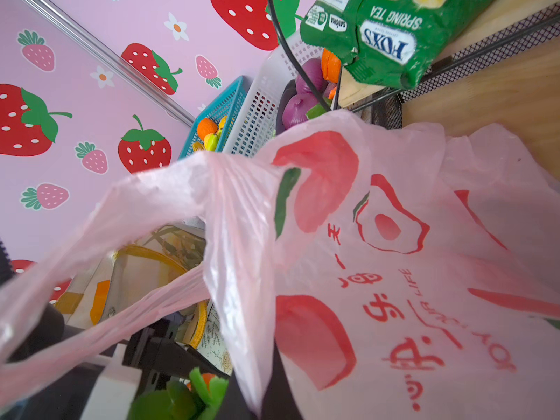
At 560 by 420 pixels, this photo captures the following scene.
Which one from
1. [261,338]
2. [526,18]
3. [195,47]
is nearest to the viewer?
[261,338]

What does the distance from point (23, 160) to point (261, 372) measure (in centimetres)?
83.9

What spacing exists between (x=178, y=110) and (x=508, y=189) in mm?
877

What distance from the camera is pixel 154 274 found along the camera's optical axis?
0.38 metres

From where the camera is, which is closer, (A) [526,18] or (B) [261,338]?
(B) [261,338]

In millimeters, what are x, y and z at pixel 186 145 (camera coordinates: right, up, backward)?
(-301, 193, -718)

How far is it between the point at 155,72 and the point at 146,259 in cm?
60.5

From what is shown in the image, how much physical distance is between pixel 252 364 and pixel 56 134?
33.39 inches

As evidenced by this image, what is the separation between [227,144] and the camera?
46.8cm

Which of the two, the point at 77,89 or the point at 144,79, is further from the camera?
the point at 144,79

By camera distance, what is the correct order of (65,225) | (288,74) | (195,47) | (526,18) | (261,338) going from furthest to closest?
(65,225) → (195,47) → (288,74) → (526,18) → (261,338)

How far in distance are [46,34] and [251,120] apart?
650 mm

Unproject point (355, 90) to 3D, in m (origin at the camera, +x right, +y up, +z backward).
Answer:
(0.054, 0.081, -0.174)

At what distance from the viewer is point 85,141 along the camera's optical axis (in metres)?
0.64

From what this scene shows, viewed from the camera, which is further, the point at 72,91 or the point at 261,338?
the point at 72,91

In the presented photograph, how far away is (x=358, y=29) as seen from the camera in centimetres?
15.5

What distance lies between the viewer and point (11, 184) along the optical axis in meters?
0.54

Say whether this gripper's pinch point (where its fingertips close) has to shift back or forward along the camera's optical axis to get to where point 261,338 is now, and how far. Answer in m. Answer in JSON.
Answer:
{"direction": "back", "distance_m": 0.018}

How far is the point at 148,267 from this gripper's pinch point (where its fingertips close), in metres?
0.35

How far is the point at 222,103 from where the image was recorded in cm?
68.8

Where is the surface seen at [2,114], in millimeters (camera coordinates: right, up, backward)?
(-703, 226, -524)

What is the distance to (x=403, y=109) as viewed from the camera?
33.5cm

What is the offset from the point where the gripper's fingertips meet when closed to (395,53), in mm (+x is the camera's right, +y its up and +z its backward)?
(74, 130, -40)

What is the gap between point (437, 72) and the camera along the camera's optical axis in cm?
14.7

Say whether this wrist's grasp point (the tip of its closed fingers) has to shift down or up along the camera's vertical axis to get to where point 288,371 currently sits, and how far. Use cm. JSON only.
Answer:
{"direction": "down", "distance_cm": 2.0}

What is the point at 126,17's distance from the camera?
552 mm
